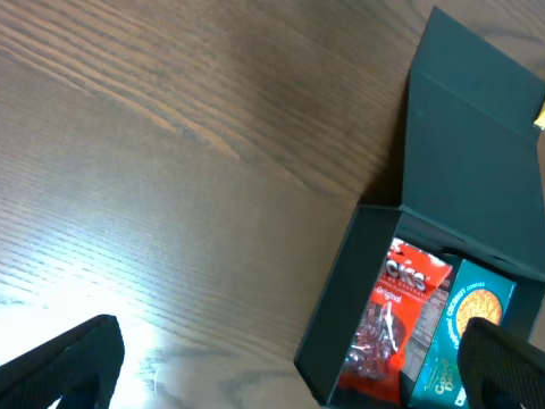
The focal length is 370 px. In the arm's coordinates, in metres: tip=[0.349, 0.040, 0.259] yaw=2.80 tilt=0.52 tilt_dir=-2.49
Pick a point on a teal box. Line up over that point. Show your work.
Teal box: at (483, 289)
Spot straight below the gripper: (201, 233)
Offset right in the picture ≈ 0.286 m
Offset up in the picture ≈ -0.059 m
Picture right, in the arm's axes = (cos(yaw), sin(yaw)) = (cos(2.80), sin(2.80)) = (-0.942, 0.335)
Picture up, in the arm's axes = (-sin(yaw), cos(yaw)) = (-0.335, -0.942)
Move = offset right × picture right + offset up × picture up = 0.286 × (-0.942, 0.335) + (-0.059) × (-0.335, -0.942) = (-0.250, 0.151) m
Target = tip + move = (0.349, 0.040) + (-0.250, 0.151) = (0.099, 0.191) m
Distance to move = √((-0.250)² + 0.151²) = 0.292 m
Lined up already (within 0.02 m)? 0.292 ≥ 0.02, so no
